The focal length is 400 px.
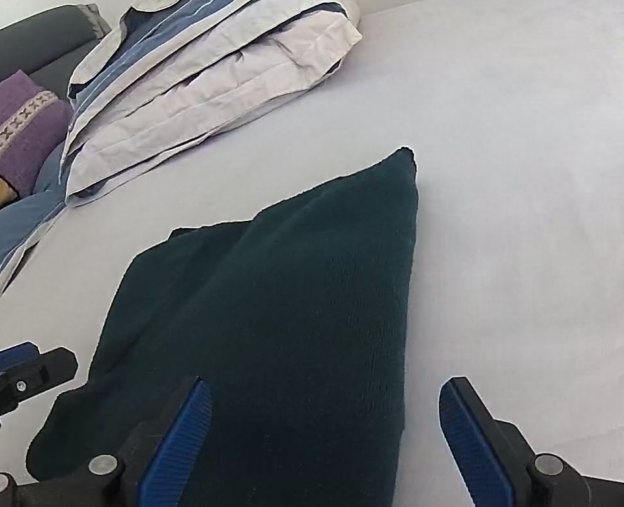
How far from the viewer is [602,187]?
304mm

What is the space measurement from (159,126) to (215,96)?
13.9cm

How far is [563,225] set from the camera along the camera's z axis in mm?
289

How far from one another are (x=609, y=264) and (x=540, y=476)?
9.84 inches

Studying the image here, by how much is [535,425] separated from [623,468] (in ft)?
0.197

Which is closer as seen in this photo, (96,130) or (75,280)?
(75,280)

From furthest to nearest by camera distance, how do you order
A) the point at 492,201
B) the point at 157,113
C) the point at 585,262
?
the point at 157,113 → the point at 492,201 → the point at 585,262

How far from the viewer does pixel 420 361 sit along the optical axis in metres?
0.248

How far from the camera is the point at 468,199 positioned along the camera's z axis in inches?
14.19

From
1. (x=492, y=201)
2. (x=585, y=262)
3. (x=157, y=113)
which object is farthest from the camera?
(x=157, y=113)

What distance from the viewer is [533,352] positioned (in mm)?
219

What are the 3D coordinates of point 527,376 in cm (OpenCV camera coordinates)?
(12.9, 7.3, 20.8)

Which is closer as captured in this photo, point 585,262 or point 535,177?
point 585,262

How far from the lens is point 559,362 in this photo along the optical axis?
20.6 centimetres

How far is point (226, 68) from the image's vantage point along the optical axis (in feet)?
2.473

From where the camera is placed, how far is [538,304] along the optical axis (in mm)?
245

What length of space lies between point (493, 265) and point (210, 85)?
69.1 cm

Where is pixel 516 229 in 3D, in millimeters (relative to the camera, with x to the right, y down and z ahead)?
(171, -22, 307)

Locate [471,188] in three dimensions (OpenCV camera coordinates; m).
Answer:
(0.156, -0.065, 0.372)

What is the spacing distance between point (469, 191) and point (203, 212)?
35.0cm

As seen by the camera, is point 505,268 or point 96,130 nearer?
point 505,268

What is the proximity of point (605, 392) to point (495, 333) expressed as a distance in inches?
3.37

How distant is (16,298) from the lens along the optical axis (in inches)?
25.03
